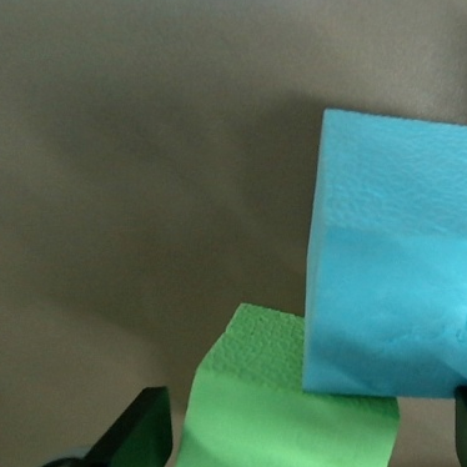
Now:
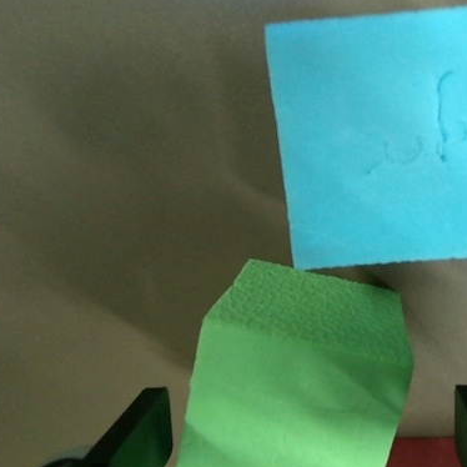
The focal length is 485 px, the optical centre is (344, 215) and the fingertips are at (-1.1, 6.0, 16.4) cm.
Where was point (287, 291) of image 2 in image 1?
[278, 338]
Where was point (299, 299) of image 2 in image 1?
[289, 346]
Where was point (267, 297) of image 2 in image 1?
[259, 345]
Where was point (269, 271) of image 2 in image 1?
[260, 316]
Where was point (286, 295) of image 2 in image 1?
[277, 342]
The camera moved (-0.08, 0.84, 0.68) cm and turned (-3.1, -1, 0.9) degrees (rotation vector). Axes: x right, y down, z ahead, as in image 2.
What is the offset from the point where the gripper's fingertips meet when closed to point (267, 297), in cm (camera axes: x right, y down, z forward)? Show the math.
Match in image 1: (259, 345)
Lens distortion: small
With the camera's turn undone = (259, 345) rotated by (3.1, 1, -0.9) degrees = (271, 318)
Parallax in y = 318 − 297 = 21 px
Pixels from centre = 318 − 215 = 103 px
Depth = (focal length × move down − pixels from centre × move ahead) / parallax = (485 × 0.84 − 103 × 0.68) / 21 = (407.4 − 70.04) / 21 = 337.36 / 21 = 16.1 cm
Right of the camera = (x − centre x) × depth / focal length = (267 − 344) × 16.1 / 485 = -2.6 cm
Down from the camera = (y − centre y) × depth / focal length = (297 − 215) × 16.1 / 485 = 2.7 cm
From the fingertips = (right, down, depth) − fingertips = (-2.6, 2.7, 16.1) − (-1.1, 6.0, 16.4) = (-1.5, -3.3, -0.3) cm
Would the fingertips close on that exact spot? no
